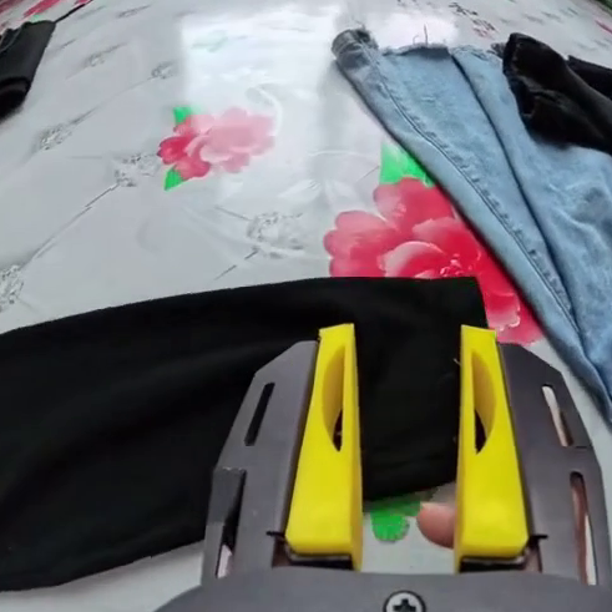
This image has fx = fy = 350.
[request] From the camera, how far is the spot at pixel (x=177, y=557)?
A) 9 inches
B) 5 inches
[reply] B) 5 inches
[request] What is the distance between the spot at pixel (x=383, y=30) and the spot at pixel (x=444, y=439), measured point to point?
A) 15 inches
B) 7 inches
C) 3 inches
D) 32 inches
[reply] A) 15 inches
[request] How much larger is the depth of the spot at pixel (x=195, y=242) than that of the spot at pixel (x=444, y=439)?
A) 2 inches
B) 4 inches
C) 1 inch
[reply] A) 2 inches
